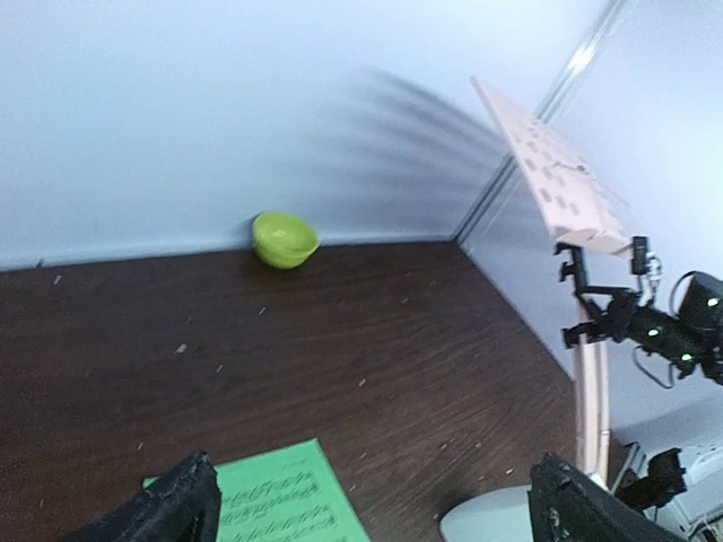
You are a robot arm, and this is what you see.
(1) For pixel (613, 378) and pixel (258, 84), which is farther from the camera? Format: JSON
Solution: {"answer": "pixel (613, 378)"}
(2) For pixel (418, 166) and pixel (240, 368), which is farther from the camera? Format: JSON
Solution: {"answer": "pixel (418, 166)"}
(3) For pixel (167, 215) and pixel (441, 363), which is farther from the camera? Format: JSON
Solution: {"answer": "pixel (441, 363)"}
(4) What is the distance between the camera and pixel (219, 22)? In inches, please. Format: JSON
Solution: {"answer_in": 14.3}
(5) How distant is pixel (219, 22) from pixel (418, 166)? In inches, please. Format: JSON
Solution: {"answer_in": 19.3}
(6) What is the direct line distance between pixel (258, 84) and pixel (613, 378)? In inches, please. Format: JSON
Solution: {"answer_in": 36.8}
